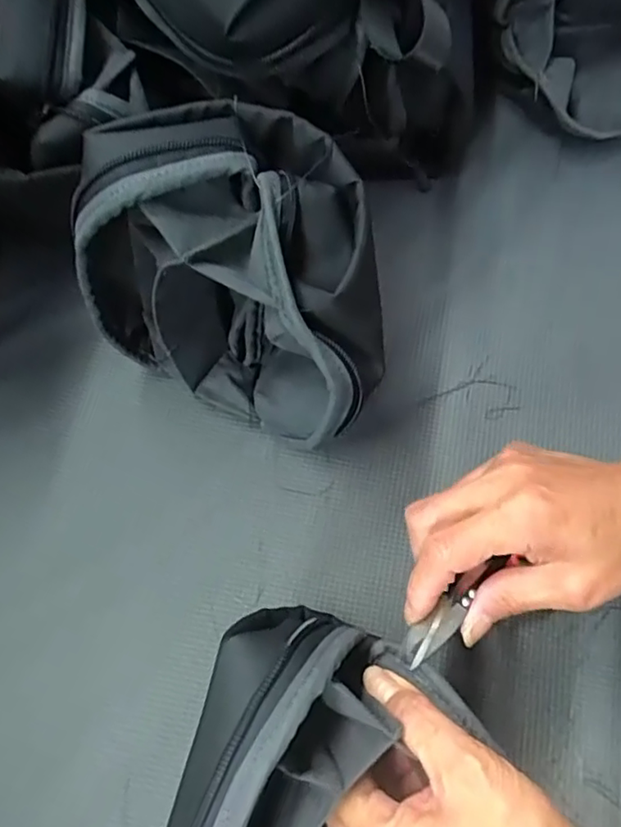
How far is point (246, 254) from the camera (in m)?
0.280
